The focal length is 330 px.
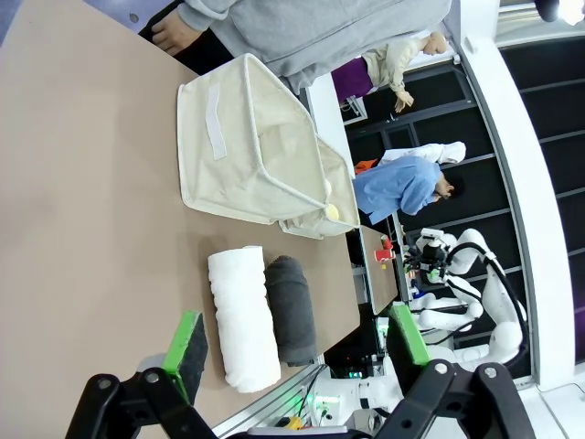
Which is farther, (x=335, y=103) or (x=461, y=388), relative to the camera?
(x=335, y=103)

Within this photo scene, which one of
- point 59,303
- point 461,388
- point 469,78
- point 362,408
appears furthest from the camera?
point 469,78

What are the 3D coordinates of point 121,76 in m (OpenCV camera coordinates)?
(-0.237, -0.206, 0.385)

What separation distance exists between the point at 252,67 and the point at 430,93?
4531 mm

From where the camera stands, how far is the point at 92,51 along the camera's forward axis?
33.8 centimetres

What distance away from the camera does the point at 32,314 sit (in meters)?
0.23

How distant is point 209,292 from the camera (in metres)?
0.48

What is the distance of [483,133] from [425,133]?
0.84 meters

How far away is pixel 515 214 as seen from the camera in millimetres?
3700

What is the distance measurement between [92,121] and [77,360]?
0.27 m

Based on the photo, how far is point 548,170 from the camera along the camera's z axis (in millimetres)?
3361

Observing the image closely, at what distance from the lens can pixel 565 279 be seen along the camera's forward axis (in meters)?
3.12

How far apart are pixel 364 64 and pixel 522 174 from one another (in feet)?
9.19

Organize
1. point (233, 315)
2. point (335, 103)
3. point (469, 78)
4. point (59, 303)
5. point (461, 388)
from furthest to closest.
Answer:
point (469, 78)
point (335, 103)
point (233, 315)
point (59, 303)
point (461, 388)

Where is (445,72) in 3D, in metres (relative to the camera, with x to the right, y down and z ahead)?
(2.232, -2.207, 4.104)

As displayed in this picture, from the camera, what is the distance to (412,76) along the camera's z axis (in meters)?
4.30

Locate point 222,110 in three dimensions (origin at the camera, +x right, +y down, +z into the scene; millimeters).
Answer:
(-101, -166, 454)

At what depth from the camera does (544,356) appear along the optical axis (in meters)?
3.07

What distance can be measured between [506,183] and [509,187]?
0.306ft

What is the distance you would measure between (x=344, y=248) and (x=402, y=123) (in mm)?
3761

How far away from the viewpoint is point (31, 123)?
10.00 inches

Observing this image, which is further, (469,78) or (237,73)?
(469,78)

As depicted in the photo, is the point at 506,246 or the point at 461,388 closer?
the point at 461,388
